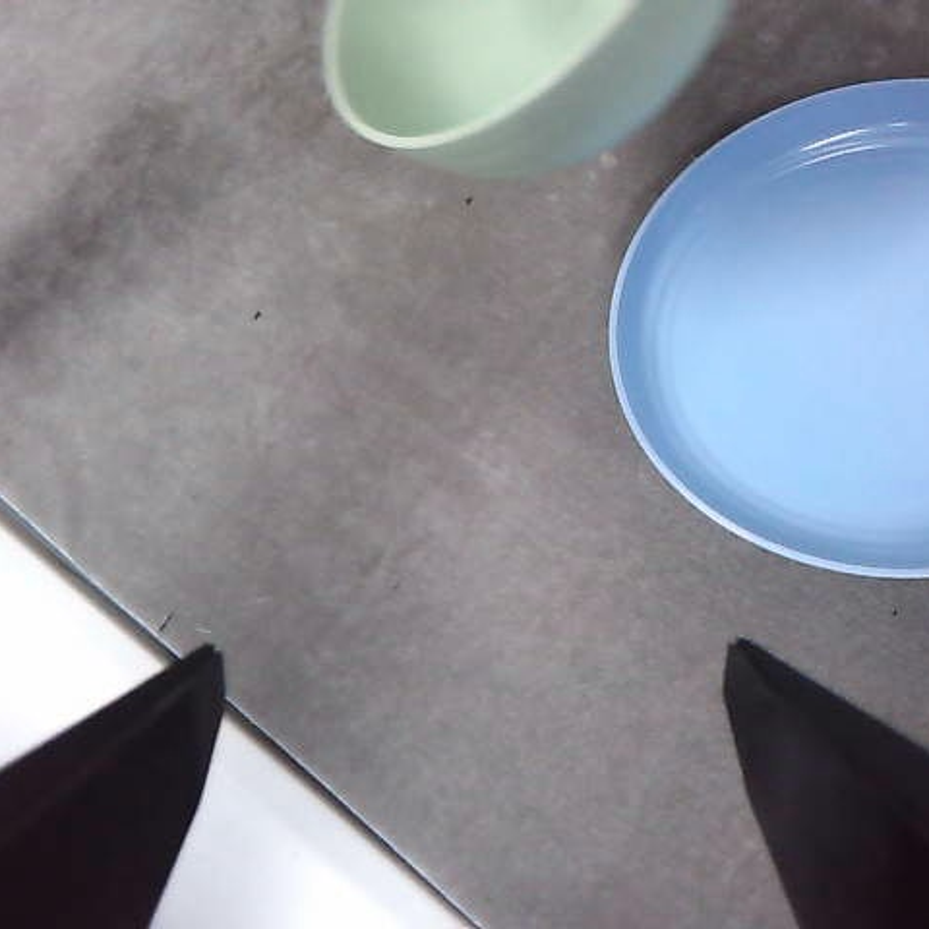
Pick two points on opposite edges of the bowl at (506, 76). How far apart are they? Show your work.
True span ≈ 12.0 cm
Opposite edges: (326, 89), (678, 89)
Span in pixels = 678 - 326 = 352 px
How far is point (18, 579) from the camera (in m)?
0.441
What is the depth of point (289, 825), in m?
0.354
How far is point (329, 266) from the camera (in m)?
0.446
